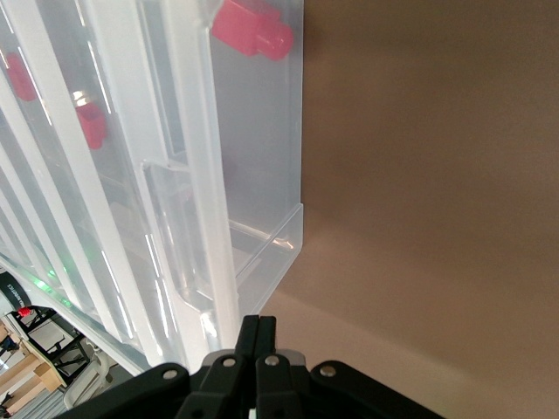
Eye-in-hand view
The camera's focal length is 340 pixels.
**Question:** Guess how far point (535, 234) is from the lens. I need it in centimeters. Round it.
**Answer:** Somewhere near 24 centimetres.

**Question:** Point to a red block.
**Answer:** (253, 30)

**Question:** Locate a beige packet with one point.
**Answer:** I can't spot any beige packet.

